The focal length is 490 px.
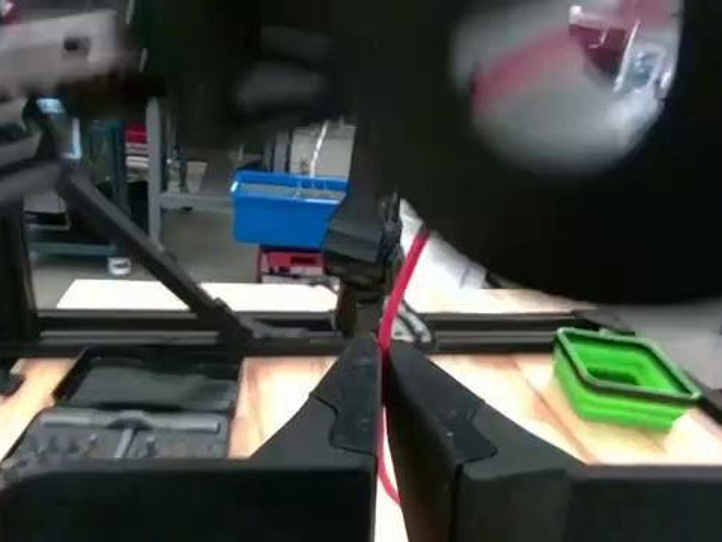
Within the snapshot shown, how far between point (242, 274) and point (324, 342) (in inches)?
74.49

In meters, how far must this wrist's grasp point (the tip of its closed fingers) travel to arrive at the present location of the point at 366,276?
0.420

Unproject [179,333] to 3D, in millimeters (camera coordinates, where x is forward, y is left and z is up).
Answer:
(527, 201, -69)

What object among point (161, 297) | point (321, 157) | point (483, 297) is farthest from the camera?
point (321, 157)

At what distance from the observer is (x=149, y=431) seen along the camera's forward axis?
1.250ft

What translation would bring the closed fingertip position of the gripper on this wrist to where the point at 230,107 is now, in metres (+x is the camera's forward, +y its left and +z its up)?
(0.007, 0.036, 0.058)

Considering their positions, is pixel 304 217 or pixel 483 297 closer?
pixel 483 297

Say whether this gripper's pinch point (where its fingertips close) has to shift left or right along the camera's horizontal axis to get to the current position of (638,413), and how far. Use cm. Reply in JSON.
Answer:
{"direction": "right", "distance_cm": 27.0}

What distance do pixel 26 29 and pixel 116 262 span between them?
238.3 centimetres

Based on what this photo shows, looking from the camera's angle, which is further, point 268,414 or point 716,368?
point 716,368

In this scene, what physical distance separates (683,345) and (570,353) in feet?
7.615

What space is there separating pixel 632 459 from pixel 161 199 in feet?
7.394

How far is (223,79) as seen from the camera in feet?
0.374

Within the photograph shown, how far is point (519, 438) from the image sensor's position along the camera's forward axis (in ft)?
0.212

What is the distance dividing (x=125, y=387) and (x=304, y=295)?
0.276 meters

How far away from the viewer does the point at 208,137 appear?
0.119 meters

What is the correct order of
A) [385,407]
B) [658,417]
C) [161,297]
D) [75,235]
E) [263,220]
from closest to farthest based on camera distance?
[385,407]
[658,417]
[161,297]
[263,220]
[75,235]

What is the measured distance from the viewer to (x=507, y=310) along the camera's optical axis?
0.706 meters

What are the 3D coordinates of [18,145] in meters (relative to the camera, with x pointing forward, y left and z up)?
(0.109, 0.080, 0.029)

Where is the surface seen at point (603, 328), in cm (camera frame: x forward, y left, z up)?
(66.1, -32.1, -7.7)

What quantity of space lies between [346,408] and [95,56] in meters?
0.100

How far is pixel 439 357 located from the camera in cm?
57.7

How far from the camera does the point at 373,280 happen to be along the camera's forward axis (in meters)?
0.533

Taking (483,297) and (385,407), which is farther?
(483,297)

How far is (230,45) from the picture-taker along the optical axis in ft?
0.369

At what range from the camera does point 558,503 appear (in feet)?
0.130

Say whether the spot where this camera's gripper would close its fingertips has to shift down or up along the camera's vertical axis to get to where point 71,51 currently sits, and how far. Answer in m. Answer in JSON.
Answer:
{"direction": "up", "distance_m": 0.069}
